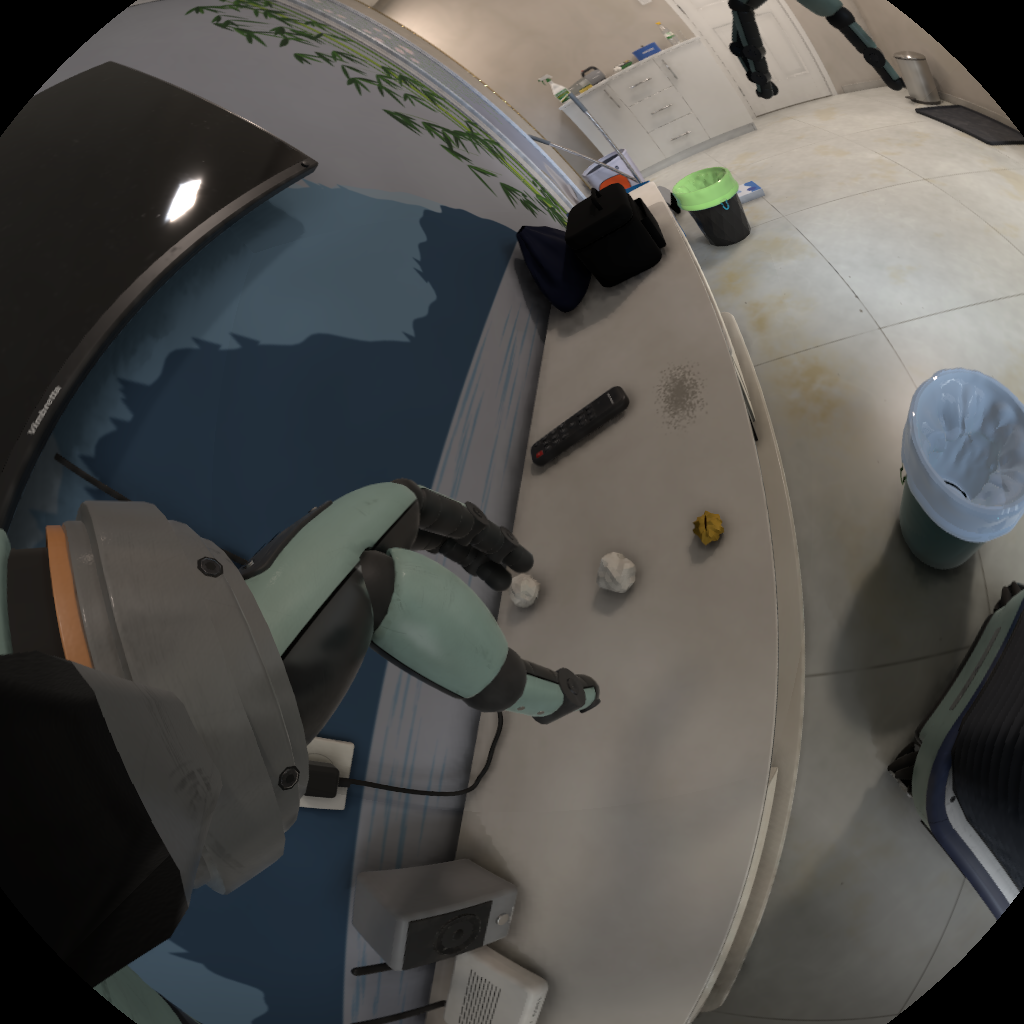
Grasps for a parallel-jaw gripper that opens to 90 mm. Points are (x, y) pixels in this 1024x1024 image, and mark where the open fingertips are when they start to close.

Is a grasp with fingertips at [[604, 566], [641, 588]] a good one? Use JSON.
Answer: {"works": true}

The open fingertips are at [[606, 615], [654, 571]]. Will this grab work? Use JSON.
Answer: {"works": false, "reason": "slips"}

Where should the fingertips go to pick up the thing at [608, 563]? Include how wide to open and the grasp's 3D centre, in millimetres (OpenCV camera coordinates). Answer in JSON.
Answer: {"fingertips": [[612, 602], [626, 546]], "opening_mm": 63, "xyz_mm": [116, 67, 398]}

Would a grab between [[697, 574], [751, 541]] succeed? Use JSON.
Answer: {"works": false, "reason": "misses"}

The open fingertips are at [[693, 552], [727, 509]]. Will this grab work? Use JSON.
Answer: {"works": true}

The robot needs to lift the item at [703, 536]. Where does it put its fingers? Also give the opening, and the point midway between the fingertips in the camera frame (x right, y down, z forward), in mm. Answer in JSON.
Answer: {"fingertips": [[691, 546], [731, 516]], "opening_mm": 51, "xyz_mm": [198, 19, 344]}

